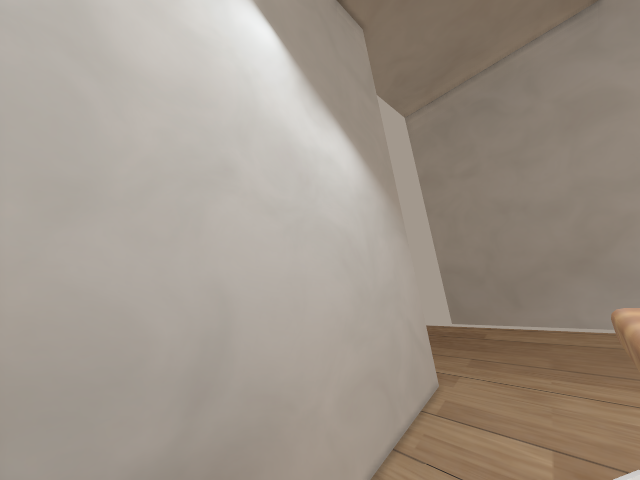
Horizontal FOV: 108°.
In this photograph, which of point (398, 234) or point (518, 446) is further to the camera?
point (398, 234)

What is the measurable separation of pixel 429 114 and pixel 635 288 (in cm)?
249.0

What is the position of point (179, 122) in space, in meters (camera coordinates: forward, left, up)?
(0.690, 0.418, 0.349)

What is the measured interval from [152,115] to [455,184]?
2.918 meters

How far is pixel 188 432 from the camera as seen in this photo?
0.550 meters

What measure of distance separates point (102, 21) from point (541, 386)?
241.9cm

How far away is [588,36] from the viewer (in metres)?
1.983

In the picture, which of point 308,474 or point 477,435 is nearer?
point 308,474

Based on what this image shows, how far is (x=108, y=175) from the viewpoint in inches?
21.55

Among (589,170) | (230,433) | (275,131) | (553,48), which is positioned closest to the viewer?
(230,433)

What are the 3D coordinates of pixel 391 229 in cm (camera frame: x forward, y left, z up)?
(148.9, -45.9, 6.7)

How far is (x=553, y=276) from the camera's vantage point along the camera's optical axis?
2145 mm

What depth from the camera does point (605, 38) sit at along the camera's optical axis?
1919 mm

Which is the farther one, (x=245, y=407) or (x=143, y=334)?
(x=245, y=407)

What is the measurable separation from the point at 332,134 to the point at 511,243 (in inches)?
89.00

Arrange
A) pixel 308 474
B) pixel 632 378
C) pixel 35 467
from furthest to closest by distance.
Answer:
1. pixel 632 378
2. pixel 308 474
3. pixel 35 467

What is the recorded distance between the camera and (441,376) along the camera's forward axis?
160.5 centimetres

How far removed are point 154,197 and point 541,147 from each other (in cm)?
308.0

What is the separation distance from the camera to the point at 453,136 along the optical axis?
2.714 meters

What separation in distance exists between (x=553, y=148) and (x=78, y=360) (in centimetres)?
329.9

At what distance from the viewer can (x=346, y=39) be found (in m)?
1.620

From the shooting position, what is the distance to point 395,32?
194.0 centimetres

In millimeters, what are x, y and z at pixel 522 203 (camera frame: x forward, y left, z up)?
(2292, -2001, 361)
